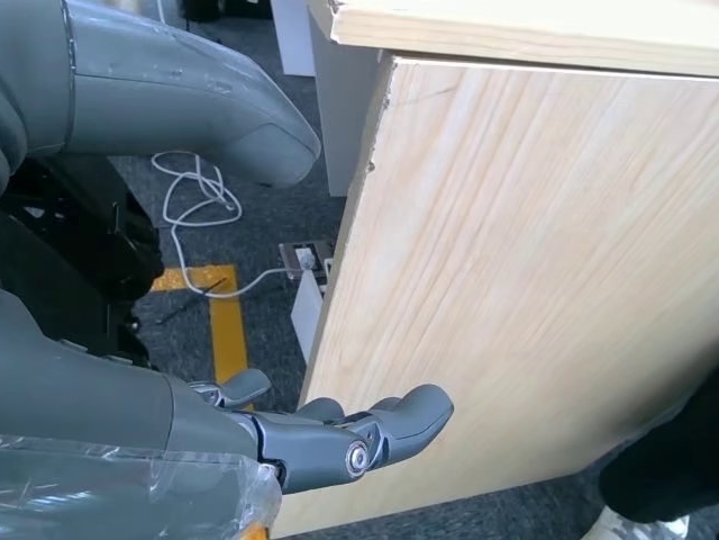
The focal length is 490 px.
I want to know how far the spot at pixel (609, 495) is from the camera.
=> 0.748 m
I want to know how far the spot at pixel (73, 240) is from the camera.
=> 0.429 m
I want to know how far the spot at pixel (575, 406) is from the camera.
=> 0.608 m
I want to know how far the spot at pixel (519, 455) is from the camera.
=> 0.706 m
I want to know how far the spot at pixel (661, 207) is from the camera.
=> 0.339 m
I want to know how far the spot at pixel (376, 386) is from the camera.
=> 0.421 m
